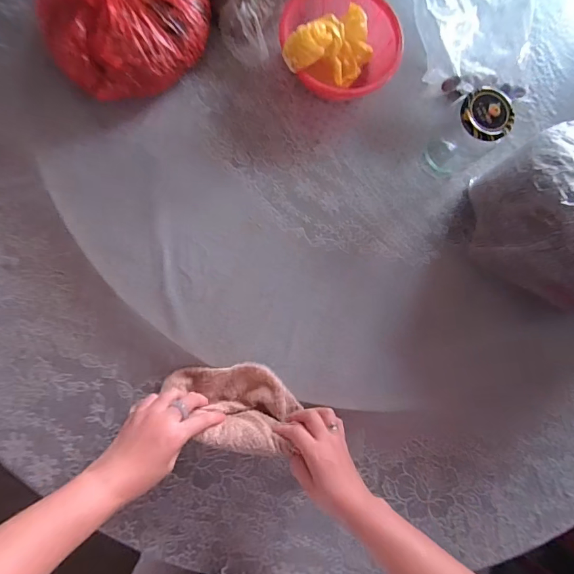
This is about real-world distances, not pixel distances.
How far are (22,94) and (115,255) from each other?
10.56 inches

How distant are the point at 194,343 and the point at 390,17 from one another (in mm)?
553

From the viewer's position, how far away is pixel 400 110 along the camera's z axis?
1.941 ft

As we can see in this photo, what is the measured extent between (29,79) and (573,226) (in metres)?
0.764

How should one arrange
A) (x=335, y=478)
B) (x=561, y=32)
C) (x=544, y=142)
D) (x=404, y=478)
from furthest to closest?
(x=561, y=32)
(x=404, y=478)
(x=544, y=142)
(x=335, y=478)

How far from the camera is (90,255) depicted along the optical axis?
0.532 m

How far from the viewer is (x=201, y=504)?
53.2 cm

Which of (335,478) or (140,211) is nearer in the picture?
(335,478)

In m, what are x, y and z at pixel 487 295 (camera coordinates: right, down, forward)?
(0.305, 0.012, 0.558)

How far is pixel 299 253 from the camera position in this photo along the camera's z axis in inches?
21.85

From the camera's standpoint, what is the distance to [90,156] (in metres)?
0.542

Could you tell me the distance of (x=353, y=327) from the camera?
0.561 meters

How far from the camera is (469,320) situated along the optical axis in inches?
22.62

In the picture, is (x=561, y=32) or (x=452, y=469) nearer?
(x=452, y=469)

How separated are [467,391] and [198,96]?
615 mm

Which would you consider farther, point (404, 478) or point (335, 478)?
point (404, 478)

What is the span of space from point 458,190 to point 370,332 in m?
0.265

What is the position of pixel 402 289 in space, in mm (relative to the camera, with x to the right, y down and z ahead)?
(178, 3, 568)

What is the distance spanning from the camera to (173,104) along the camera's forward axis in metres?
0.562

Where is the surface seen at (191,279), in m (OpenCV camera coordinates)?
(-0.135, -0.011, 0.539)

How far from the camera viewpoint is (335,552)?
54.5 cm

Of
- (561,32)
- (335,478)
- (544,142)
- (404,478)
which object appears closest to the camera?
(335,478)

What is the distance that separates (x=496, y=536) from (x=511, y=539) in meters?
0.028
